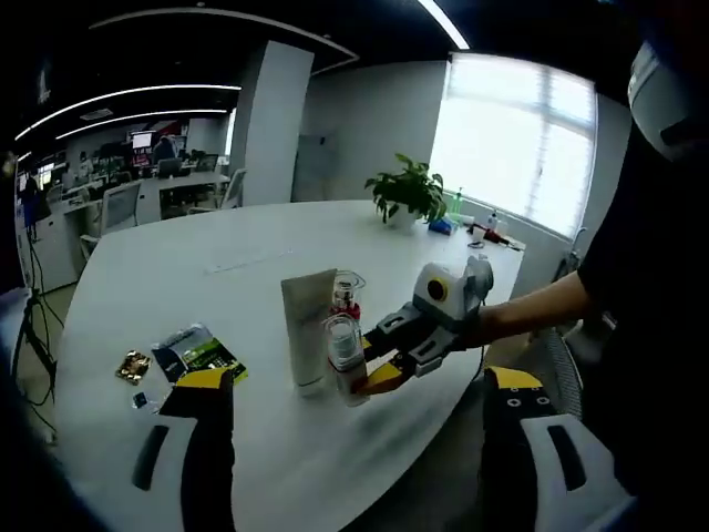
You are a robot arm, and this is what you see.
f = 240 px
Q: What is the range offset of the point at 448,360 behind the beige tube at 307,320?
A: 15.6 cm.
Q: Please tell me the depth of the white table at 222,255 as seen from the camera.
A: 59.5 cm.
Q: What's the depth to the point at 332,136?
A: 324.2 cm.
Q: From the camera, how far is the potted plant at 407,191?
A: 101.2 cm.
Q: What distance is the point at 223,183 from the camera at?
A: 204.9 cm.
Q: Quick one: how much further out is the point at 346,130 than the point at 275,415?
A: 281.2 cm.
Q: Which lies at the greater depth: the point at 345,405 or the point at 252,252?
A: The point at 252,252.
Q: The point at 332,136 is how far from the white table at 222,255?
A: 329.9 cm.
